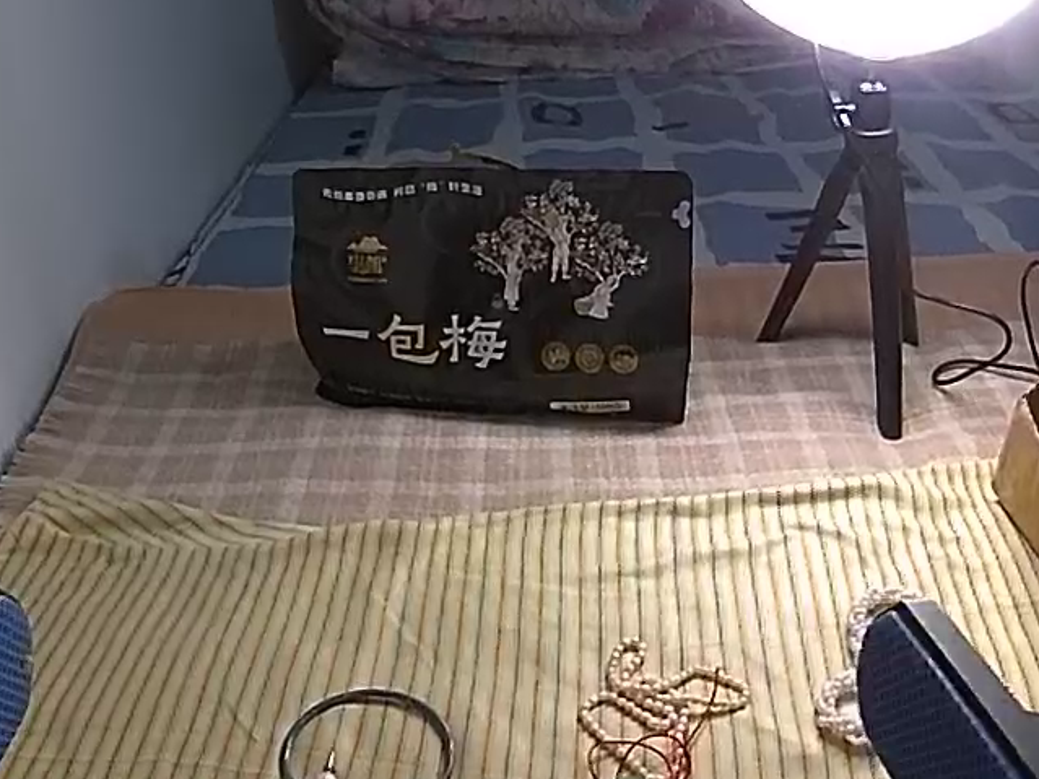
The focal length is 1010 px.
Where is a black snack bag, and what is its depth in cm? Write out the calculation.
Pixel: (444, 282)
Edge pixels: (292, 282), (690, 298)
Span in pixels = sqrt((690 - 292)^2 + (298 - 282)^2) = 398 px
Real span: about 23.7 cm
Distance = focal length * real span / span in pixels = 1010 * 23.7 / 398 = 60.1 cm
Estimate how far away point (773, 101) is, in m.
1.158
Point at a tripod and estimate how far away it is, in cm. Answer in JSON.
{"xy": [869, 142], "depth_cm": 53.7}
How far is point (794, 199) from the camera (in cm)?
90.4
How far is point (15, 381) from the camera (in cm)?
62.9
